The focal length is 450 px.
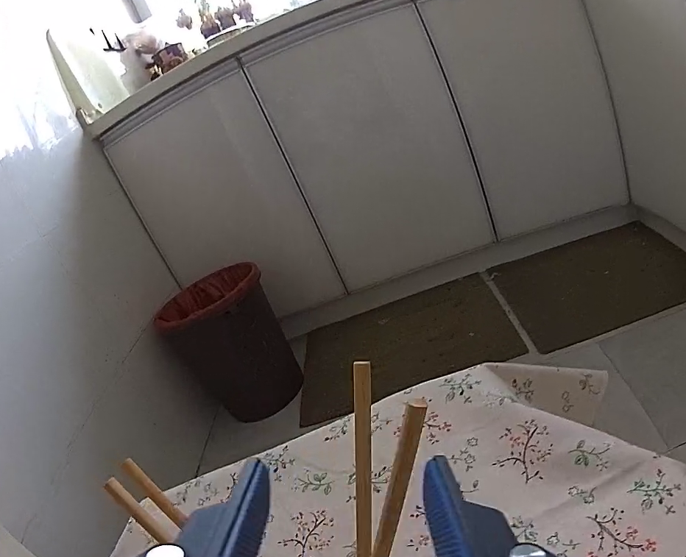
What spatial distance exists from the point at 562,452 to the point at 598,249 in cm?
89.9

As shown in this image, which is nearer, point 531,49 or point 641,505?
point 641,505

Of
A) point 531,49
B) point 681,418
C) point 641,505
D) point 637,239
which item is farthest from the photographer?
point 637,239

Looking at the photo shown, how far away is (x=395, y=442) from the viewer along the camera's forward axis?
1.303ft

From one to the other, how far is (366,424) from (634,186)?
3.717 ft

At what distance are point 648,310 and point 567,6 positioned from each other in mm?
720

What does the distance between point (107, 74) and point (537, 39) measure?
3.676 ft

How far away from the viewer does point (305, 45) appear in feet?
2.976

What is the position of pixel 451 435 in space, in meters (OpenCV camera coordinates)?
(0.099, 0.140, 0.383)

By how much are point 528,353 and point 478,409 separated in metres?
0.503

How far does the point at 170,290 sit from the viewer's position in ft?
3.613

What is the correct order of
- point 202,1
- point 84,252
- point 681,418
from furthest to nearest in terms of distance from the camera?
point 202,1
point 84,252
point 681,418

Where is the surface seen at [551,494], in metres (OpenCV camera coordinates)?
(0.164, 0.161, 0.296)

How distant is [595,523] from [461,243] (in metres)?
0.903

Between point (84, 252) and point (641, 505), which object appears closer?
point (641, 505)

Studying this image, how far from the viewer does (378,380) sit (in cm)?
94.6

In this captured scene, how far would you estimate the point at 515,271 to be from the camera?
1106 millimetres

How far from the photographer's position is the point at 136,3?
1375 millimetres

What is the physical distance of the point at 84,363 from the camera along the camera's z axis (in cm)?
71.3

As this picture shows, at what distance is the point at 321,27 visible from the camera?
2.921 ft

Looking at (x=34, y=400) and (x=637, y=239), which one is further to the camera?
(x=637, y=239)

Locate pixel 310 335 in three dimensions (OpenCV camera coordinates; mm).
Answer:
(-89, 154, 1231)

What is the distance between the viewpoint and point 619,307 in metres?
0.831
